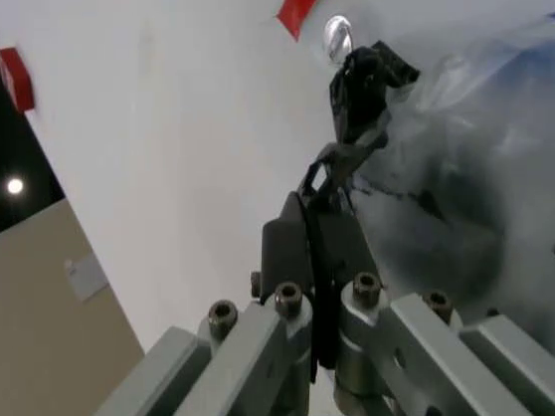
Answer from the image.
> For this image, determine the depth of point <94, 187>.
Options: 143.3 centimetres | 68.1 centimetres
68.1 centimetres
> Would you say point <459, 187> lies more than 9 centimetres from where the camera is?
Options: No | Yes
Yes
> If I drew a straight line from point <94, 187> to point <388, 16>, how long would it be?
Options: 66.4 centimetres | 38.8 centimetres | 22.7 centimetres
66.4 centimetres
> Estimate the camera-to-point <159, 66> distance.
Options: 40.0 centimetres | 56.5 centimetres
40.0 centimetres
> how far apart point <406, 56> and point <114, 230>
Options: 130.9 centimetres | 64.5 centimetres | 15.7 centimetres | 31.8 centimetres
64.5 centimetres
